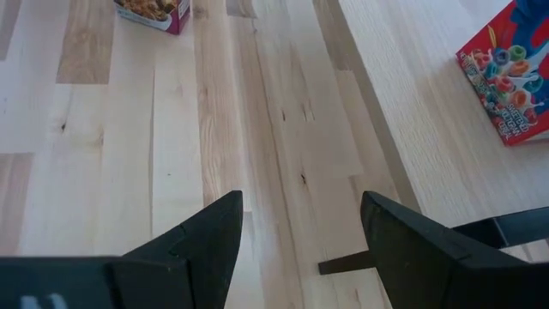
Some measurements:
**Question:** What's the depth of the surface at column 520, row 252 in this frame?
(A) 8 cm
(B) 32 cm
(C) 62 cm
(D) 16 cm
**Answer:** B

**Question:** Judge whether the surface at column 418, row 32 lies more than 40 cm away from the camera.
(A) No
(B) Yes
**Answer:** A

**Question:** How long would a straight line from the surface at column 520, row 252 to the surface at column 418, row 32 be?
(A) 49 cm
(B) 29 cm
**Answer:** B

**Question:** Distance between the surface at column 494, row 27 and the surface at column 351, row 196 please
(A) 11 cm
(B) 7 cm
(C) 30 cm
(D) 18 cm
**Answer:** D

**Question:** Give the depth of the surface at column 494, row 27 relative to the camera.
(A) 124 cm
(B) 33 cm
(C) 64 cm
(D) 17 cm
**Answer:** D

**Question:** is the surface at column 477, row 185 more distant from the lens than the surface at column 263, row 33
(A) No
(B) Yes
**Answer:** A

